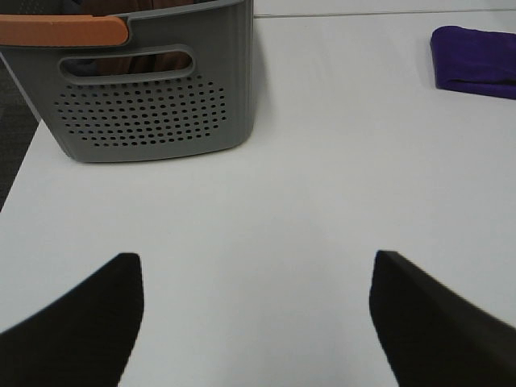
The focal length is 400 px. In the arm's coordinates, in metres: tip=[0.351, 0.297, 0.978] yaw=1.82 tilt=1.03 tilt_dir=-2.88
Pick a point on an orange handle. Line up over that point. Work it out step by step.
Orange handle: pixel (60, 31)
Spot straight below the gripper: below the picture
Gap right in the picture ≈ -0.158 m
Gap up in the picture ≈ 0.242 m
Picture right, in the arm's axes = (cos(yaw), sin(yaw)) = (cos(1.82), sin(1.82)) = (-0.247, 0.969)
Picture up, in the arm's axes = (-sin(yaw), cos(yaw)) = (-0.969, -0.247)
Move = gap right * picture right + gap up * picture up = -0.158 * (-0.247, 0.969) + 0.242 * (-0.969, -0.247) = (-0.195, -0.213) m
Target = tip + move = (0.351, 0.297) + (-0.195, -0.213) = (0.156, 0.084) m
Length of the move = sqrt((-0.195)^2 + (-0.213)^2) = 0.289 m
Lined up before the move (within 0.02 m)? 0.289 >= 0.02, so no
